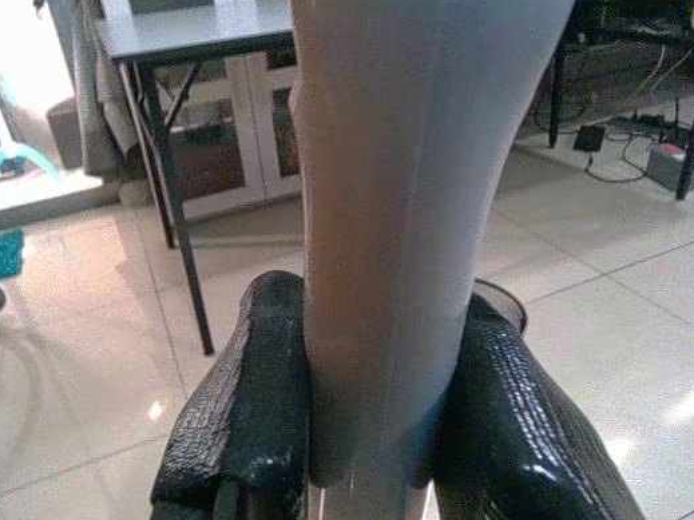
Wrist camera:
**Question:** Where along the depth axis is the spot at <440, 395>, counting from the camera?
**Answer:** 2.7 inches

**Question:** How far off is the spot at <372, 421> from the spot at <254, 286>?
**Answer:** 1.0 inches

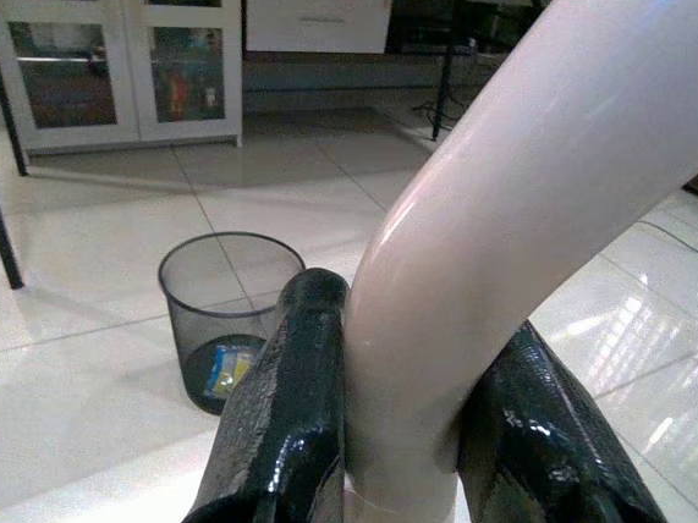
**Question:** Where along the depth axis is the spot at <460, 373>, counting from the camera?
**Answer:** 2.5 inches

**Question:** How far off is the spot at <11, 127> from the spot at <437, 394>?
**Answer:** 61.3 inches

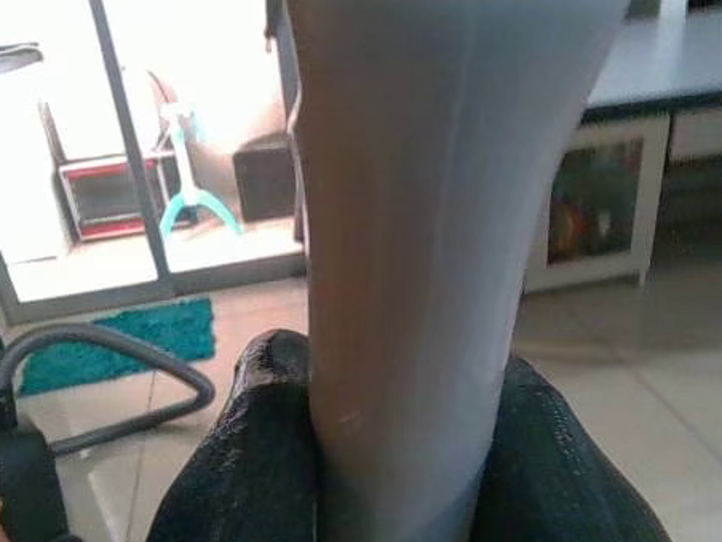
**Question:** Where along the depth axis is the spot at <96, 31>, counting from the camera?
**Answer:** 59.1 inches

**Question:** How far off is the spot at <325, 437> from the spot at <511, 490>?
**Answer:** 0.8 inches

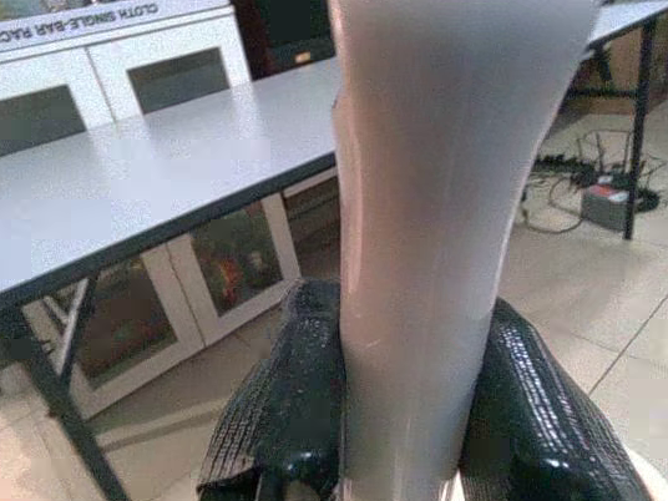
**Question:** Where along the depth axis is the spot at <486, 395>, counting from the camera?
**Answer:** 2.8 inches

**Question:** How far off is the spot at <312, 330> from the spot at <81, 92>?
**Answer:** 40.7 inches

